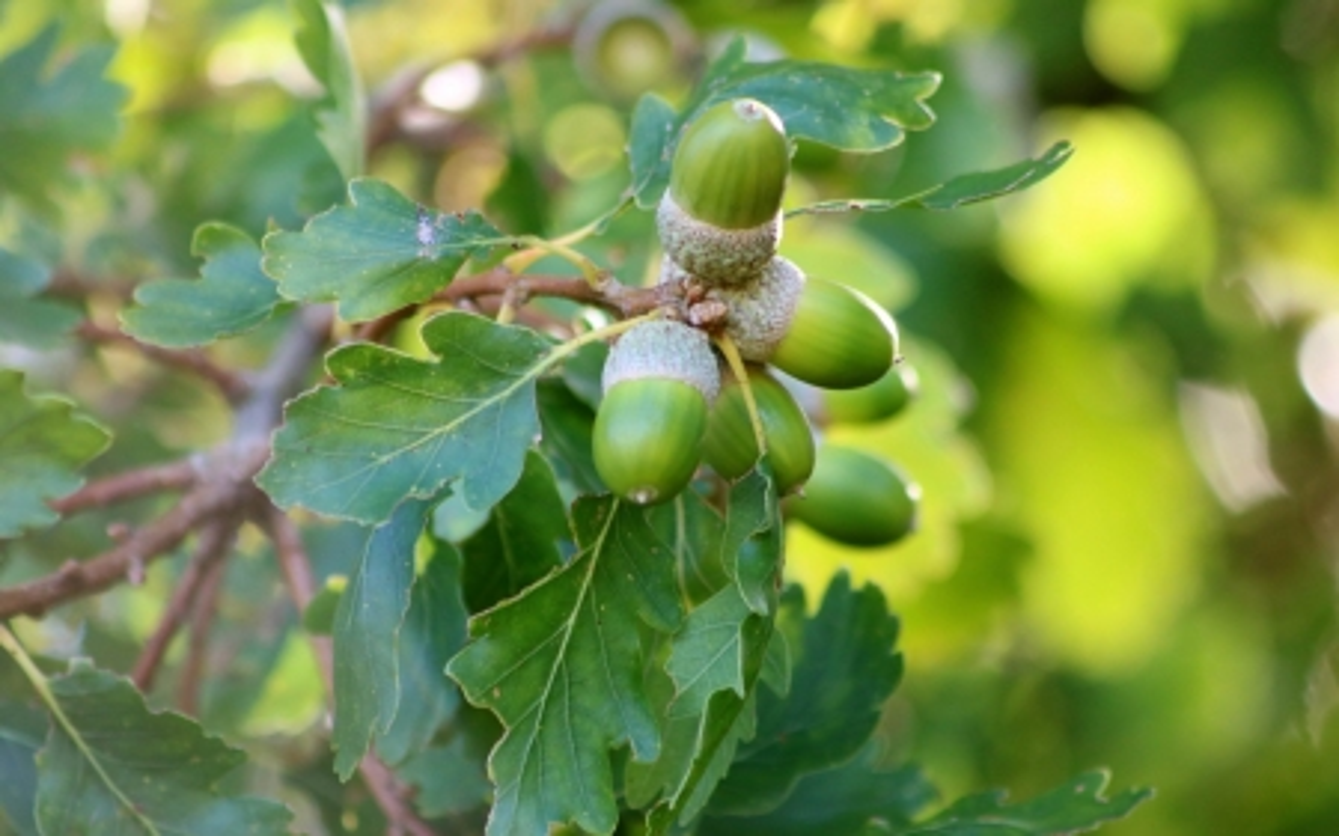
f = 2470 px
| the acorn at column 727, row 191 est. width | 1.6 centimeters |
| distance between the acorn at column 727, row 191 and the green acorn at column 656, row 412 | 3.4 centimeters |
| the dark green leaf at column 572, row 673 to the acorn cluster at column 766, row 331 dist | 6.0 centimeters |
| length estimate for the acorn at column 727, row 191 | 2.7 centimeters |
